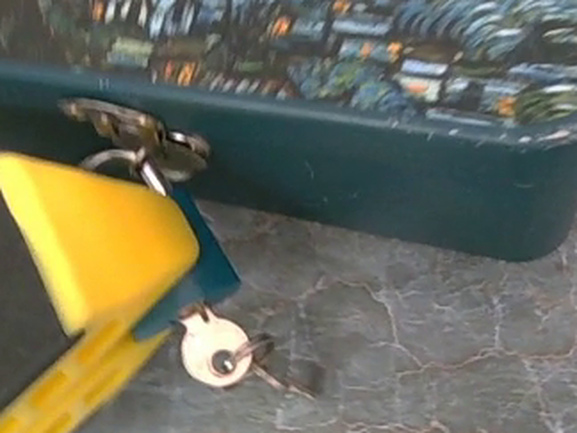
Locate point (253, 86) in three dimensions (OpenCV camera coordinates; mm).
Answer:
(-6, -21, 116)

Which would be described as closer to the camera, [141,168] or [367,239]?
[141,168]

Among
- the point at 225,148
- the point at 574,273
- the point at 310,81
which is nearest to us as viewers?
the point at 310,81

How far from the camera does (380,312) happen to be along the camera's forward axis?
17.2 centimetres

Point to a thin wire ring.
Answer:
(262, 350)

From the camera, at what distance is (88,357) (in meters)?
0.118

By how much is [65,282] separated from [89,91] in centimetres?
4.0

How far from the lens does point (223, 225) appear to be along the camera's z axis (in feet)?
0.627

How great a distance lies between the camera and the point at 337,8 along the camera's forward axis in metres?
0.114

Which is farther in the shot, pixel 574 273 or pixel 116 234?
pixel 574 273

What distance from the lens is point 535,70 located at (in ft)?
0.334

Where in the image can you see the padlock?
[211, 273]

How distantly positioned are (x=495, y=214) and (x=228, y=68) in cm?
5.8

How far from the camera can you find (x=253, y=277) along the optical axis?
0.604 ft

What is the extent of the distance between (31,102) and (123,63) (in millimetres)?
33

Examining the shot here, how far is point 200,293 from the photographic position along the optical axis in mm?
138

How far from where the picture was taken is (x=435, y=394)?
0.535 feet

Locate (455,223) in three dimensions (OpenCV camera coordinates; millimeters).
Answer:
(34, 2, 148)

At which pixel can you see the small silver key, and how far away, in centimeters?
(216, 348), 14.0 centimeters
